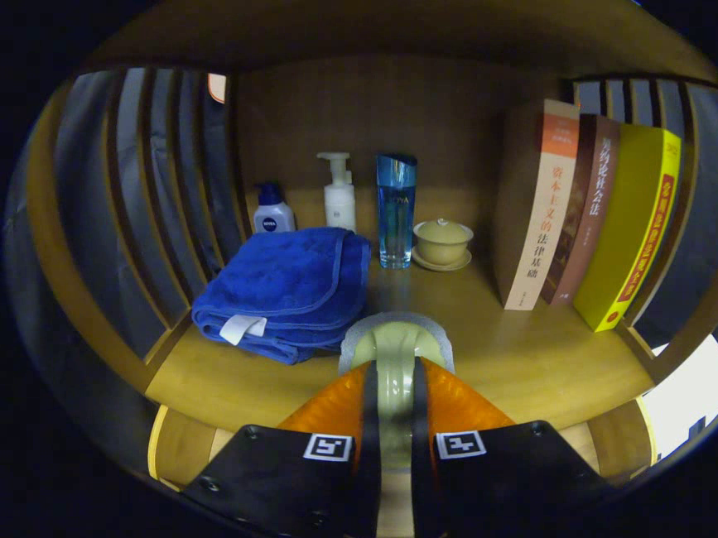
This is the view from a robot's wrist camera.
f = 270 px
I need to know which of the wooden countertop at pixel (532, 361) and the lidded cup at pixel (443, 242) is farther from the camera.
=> The lidded cup is more distant.
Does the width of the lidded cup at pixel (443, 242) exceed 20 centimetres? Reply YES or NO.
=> NO.
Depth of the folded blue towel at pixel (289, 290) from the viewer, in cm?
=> About 25.5 centimetres.
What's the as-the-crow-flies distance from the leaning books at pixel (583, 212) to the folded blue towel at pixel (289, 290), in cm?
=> Around 33.5 centimetres.
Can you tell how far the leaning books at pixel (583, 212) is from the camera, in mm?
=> Depth: 251 millimetres.
